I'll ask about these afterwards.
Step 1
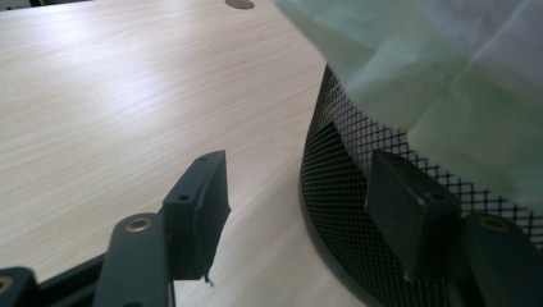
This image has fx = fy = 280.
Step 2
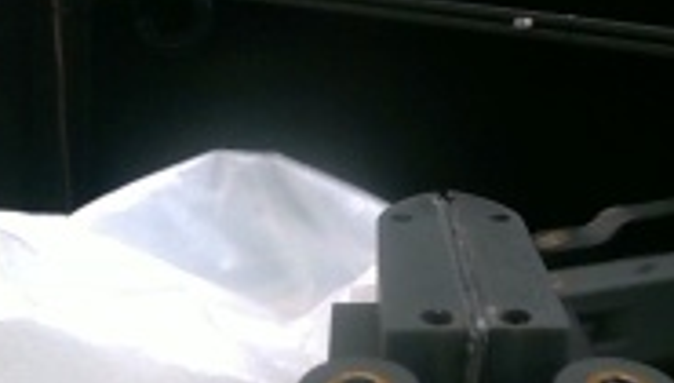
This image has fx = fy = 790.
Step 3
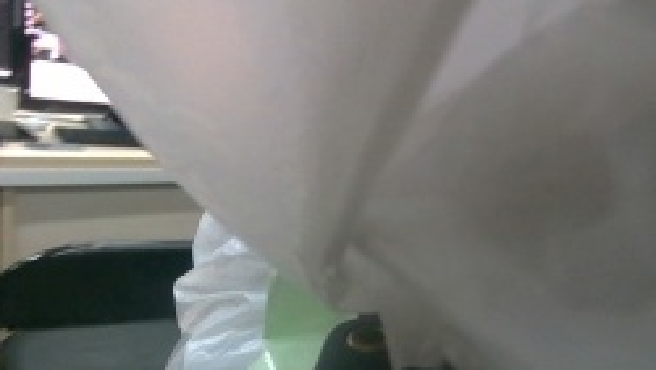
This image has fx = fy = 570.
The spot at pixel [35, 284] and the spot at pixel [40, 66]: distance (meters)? About 0.913 metres apart.
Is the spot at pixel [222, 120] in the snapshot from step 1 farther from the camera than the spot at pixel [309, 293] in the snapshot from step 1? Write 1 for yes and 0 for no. 1
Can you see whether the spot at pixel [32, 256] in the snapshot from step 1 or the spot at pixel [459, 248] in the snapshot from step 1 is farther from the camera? The spot at pixel [32, 256] in the snapshot from step 1.
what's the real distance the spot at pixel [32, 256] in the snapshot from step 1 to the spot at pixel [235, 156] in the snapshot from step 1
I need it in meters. Looks like 0.140 metres.
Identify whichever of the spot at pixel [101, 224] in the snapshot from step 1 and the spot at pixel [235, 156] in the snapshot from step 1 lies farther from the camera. The more distant is the spot at pixel [235, 156] in the snapshot from step 1.
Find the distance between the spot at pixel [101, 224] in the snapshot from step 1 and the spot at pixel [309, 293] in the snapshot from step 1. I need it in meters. approx 0.136 metres
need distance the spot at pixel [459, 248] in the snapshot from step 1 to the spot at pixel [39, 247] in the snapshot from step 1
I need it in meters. About 0.203 metres apart.
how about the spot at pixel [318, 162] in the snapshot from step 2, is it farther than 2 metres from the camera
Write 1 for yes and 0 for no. 0
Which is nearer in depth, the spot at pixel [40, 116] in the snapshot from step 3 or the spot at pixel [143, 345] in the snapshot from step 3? The spot at pixel [143, 345] in the snapshot from step 3, by the look of it.
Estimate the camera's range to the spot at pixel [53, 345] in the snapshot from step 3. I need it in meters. That's 1.198 metres.
